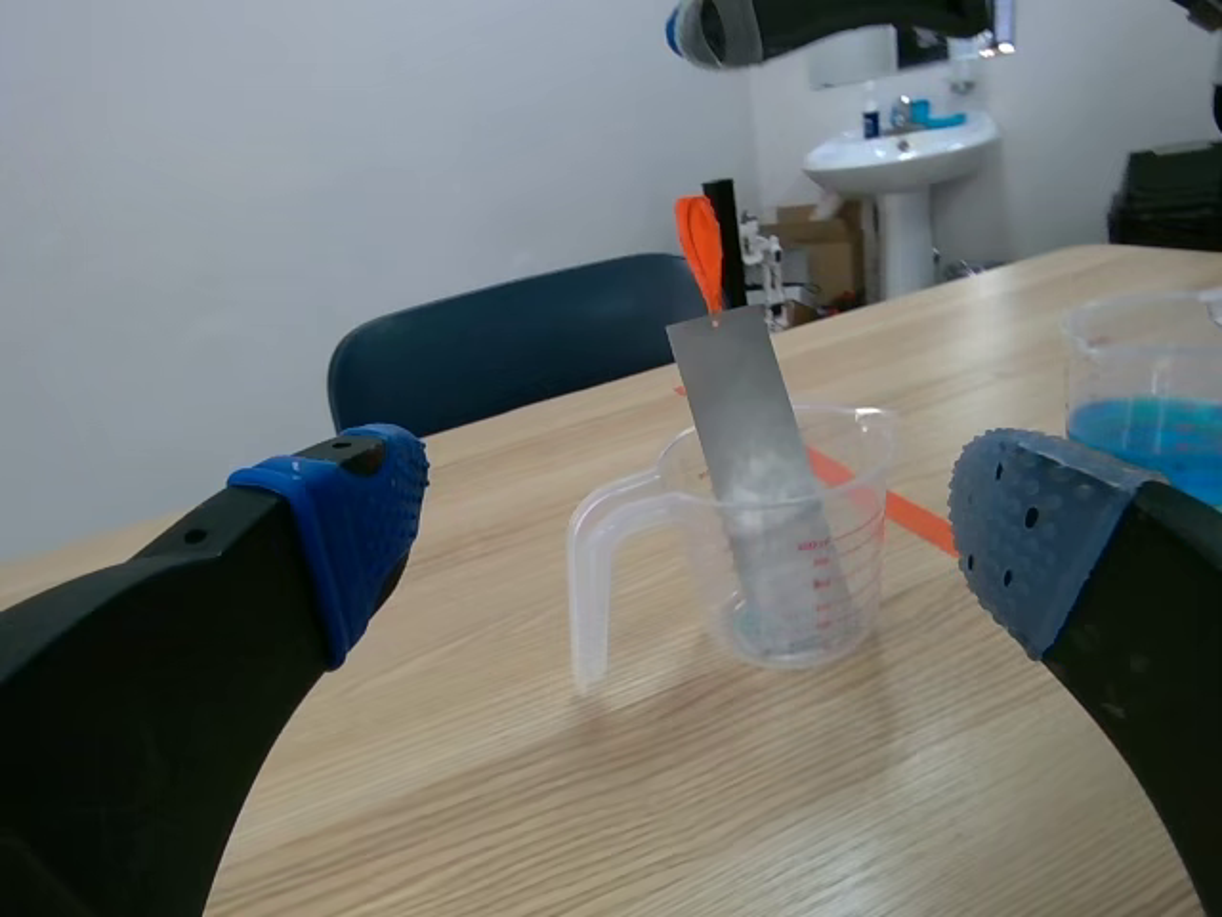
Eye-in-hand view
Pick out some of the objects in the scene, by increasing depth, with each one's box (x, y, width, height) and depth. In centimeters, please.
- clear plastic measuring cup: [567, 403, 328, 287]; 27.4 cm
- clear plastic measuring cup: [1065, 290, 157, 216]; 32.9 cm
- orange tape strip: [676, 386, 283, 172]; 38.5 cm
- dark blue chair: [328, 254, 377, 182]; 77.4 cm
- white pedestal sink: [804, 113, 195, 185]; 224.7 cm
- cardboard box: [760, 203, 105, 103]; 258.0 cm

